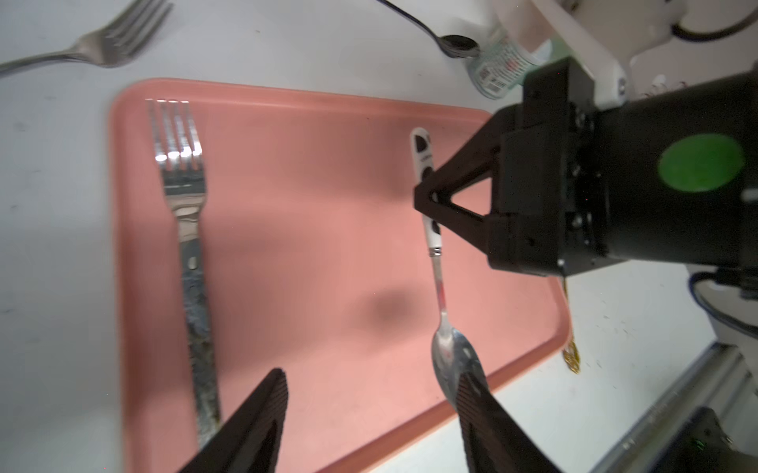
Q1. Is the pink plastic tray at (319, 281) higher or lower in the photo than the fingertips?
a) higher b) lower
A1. a) higher

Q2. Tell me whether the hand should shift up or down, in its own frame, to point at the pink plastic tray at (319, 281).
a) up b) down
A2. b) down

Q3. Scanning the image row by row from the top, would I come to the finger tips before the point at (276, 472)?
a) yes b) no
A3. a) yes

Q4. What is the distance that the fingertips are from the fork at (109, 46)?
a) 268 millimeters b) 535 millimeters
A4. a) 268 millimeters

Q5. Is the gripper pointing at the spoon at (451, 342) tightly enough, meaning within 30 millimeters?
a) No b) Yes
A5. a) No

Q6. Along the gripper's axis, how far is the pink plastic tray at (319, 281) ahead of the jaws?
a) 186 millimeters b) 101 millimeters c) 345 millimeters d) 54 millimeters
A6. b) 101 millimeters

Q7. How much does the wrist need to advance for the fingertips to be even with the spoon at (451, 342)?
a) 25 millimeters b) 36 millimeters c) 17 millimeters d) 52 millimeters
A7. d) 52 millimeters

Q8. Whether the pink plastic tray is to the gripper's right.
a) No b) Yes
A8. a) No

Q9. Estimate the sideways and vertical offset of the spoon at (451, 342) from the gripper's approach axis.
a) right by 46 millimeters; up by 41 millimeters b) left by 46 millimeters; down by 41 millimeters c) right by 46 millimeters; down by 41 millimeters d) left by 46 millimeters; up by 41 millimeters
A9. c) right by 46 millimeters; down by 41 millimeters

